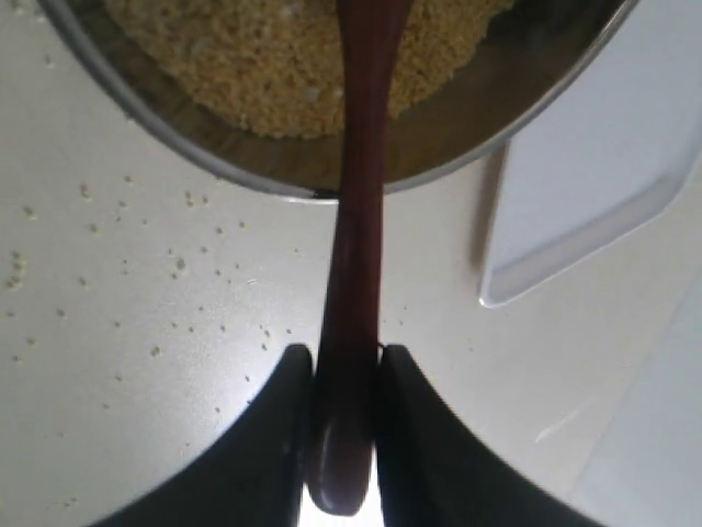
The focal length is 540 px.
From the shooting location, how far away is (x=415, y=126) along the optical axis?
13.7 centimetres

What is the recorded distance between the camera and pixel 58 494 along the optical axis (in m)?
0.231

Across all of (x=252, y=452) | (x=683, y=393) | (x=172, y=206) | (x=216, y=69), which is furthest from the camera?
(x=683, y=393)

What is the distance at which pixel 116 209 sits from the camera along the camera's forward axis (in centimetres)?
16.5

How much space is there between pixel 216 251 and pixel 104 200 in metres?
0.046

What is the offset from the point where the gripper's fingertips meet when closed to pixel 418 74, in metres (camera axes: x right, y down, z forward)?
(0.019, -0.075, 0.021)

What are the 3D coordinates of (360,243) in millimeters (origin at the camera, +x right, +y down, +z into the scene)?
(2, 0, 107)

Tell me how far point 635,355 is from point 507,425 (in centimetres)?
23.9

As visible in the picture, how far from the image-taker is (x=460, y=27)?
14.2 cm

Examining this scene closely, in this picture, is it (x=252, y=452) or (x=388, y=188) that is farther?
(x=388, y=188)

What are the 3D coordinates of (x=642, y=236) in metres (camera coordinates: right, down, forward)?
(0.234, -0.003, 0.435)

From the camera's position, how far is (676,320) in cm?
67.1

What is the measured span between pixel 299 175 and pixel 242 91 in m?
0.020

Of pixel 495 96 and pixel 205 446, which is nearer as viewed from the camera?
pixel 495 96

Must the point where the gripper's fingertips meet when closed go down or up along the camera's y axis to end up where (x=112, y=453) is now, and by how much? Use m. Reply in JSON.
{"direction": "down", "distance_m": 0.060}

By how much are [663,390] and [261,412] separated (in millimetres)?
809

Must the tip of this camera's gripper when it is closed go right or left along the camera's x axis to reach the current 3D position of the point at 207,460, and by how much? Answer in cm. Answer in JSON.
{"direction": "left", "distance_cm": 1.9}

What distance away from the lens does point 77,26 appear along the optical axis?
0.232 ft

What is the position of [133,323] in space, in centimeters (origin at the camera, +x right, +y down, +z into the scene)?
(-7.8, 3.0, 19.6)

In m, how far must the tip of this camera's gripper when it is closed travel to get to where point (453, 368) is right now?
0.285

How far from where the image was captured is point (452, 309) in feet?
1.084

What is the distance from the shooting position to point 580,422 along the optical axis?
74.7 centimetres

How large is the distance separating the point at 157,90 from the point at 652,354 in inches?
31.22

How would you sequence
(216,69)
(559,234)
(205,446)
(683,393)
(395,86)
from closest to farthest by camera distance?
(216,69) → (395,86) → (205,446) → (559,234) → (683,393)

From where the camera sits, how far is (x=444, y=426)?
84 mm

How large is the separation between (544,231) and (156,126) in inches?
11.37

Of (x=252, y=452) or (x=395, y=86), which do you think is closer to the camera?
(x=252, y=452)
